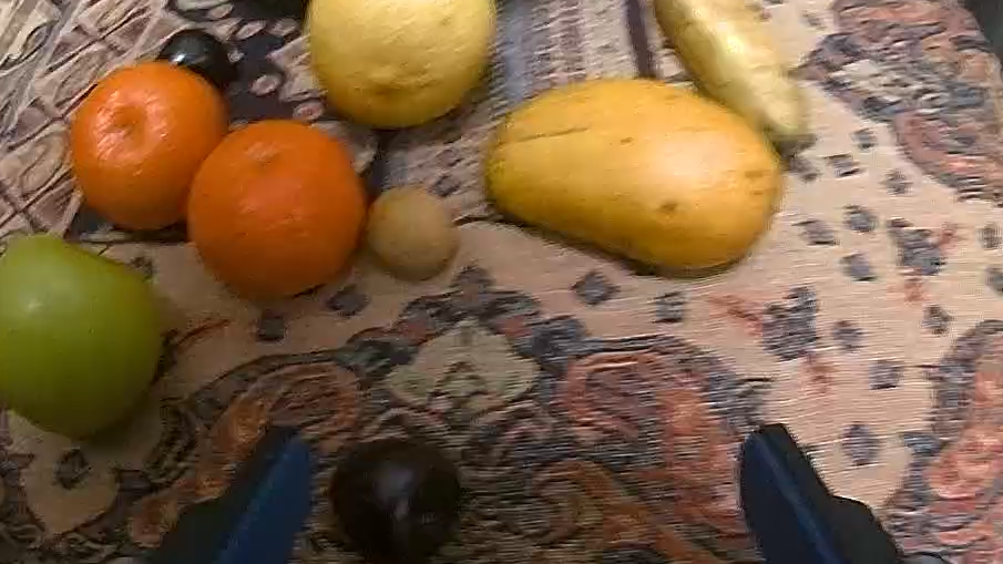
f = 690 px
**Question:** Pulling the green apple toward the side edge of the photo it's closest to: right or left?
**Answer:** Left.

**Question:** Should the camera pan left to bring the banana to the centre of the shot?
**Answer:** No.

**Question:** Which would use up less space in a suitcase: the small tan fruit at <412, 232> or the lemon?
**Answer:** The small tan fruit.

**Question:** If the small tan fruit at <412, 232> and the lemon were each packed in a box cut exactly to size, which box would the lemon go into, the smaller box or the bigger box?
**Answer:** The bigger box.

**Question:** Which has fewer pixel columns between it and the image's left edge: the lemon or the mango?
**Answer:** The lemon.

**Question:** Of two statements, 'the green apple is left of the centre' and 'the green apple is right of the centre', which is false, the second or the first?
**Answer:** The second.

